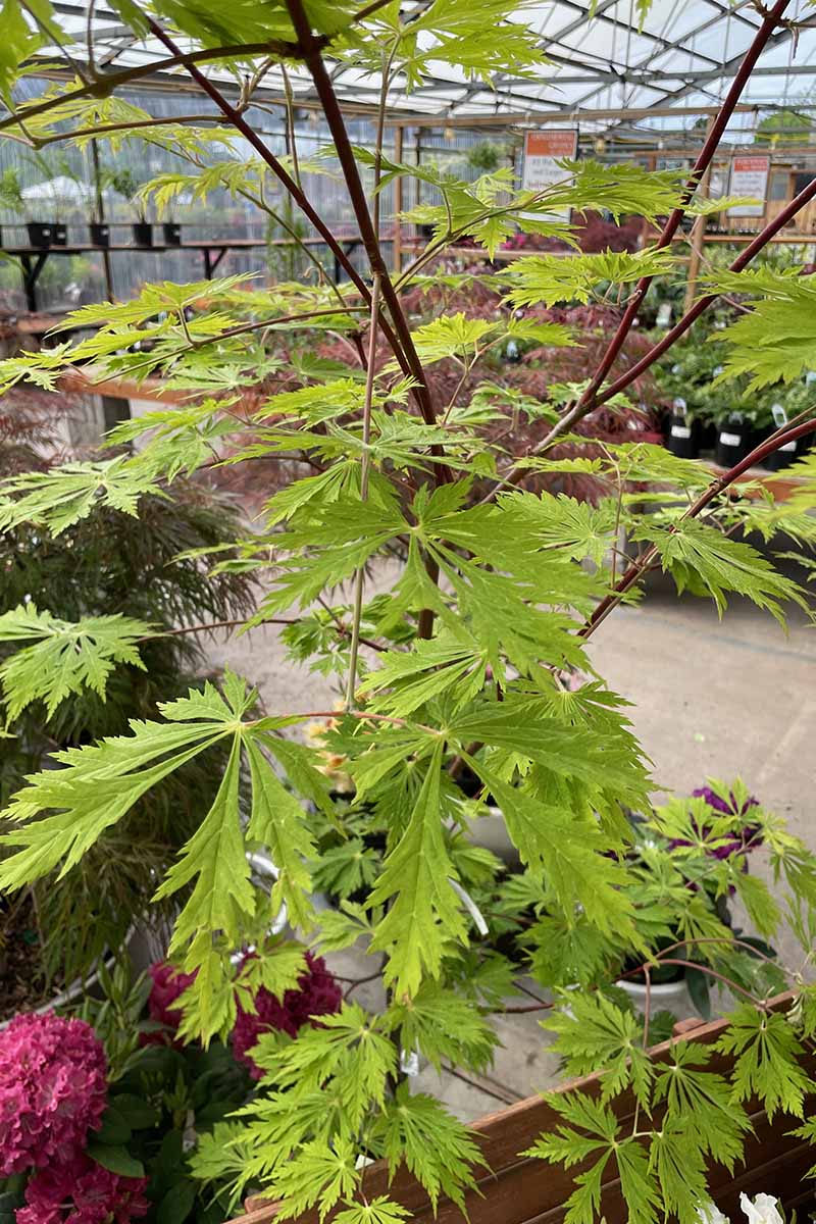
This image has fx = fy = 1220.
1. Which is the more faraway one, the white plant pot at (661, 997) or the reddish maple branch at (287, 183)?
The white plant pot
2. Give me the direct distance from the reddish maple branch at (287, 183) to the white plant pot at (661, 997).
About 1.59 m
